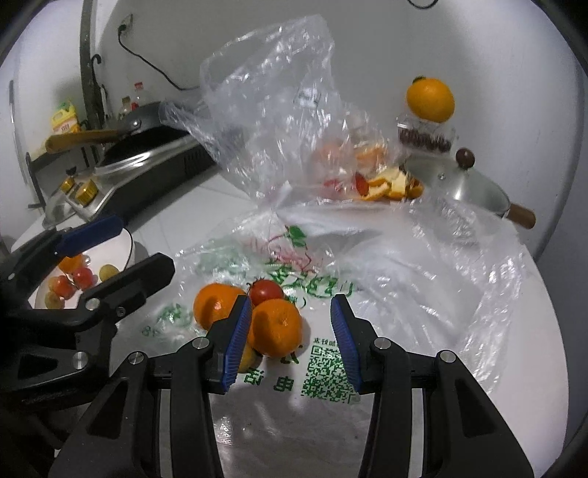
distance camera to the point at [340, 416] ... 11.2 cm
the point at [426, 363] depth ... 6.5 cm
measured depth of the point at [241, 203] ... 32.9 cm
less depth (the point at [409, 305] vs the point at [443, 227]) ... the point at [443, 227]
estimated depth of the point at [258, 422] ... 11.1 cm
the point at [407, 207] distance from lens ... 14.5 cm
